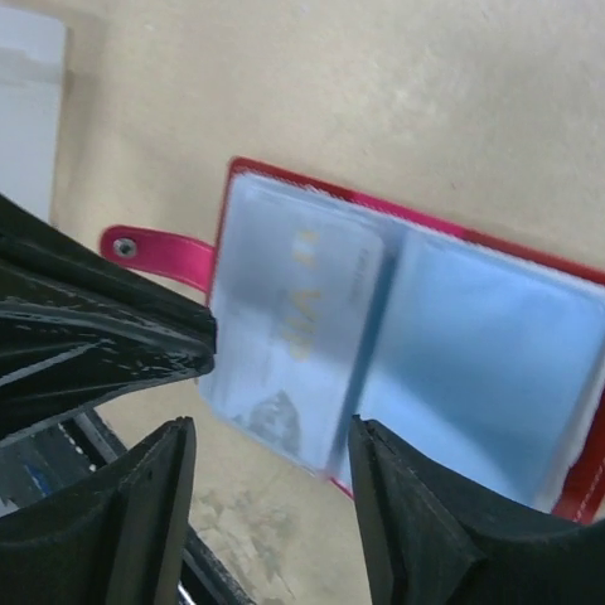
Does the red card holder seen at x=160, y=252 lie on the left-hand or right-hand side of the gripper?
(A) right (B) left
(B) left
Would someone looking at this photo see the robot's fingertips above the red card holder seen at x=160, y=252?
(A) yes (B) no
(B) no
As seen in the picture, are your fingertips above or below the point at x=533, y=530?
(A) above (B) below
(A) above
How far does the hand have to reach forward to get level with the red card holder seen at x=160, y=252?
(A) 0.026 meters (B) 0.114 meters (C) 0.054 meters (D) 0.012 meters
(B) 0.114 meters
